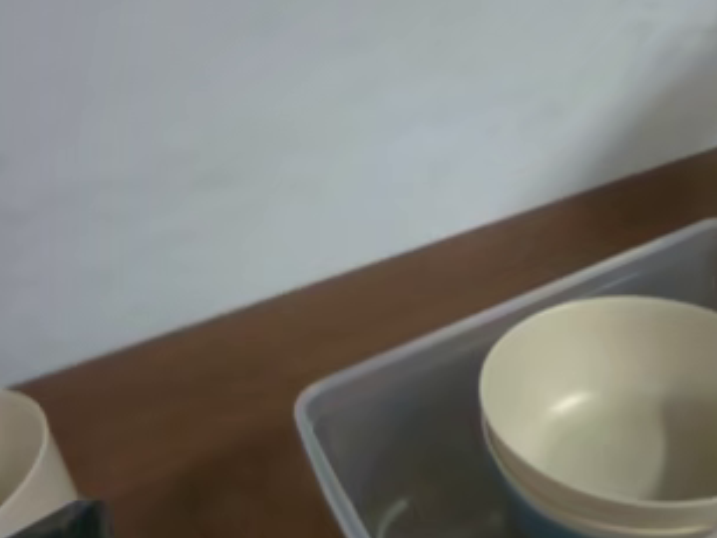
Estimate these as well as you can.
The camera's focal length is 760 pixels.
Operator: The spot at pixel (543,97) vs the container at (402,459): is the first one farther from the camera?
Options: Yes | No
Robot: Yes
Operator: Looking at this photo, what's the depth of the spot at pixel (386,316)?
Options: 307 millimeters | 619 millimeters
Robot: 619 millimeters
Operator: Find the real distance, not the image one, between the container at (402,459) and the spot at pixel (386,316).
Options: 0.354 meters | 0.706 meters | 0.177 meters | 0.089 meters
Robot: 0.177 meters
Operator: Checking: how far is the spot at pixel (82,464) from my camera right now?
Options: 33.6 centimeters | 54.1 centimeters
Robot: 54.1 centimeters
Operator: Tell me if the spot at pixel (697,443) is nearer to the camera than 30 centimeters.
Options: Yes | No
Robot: No
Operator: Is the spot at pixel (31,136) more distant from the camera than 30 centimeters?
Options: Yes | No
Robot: Yes
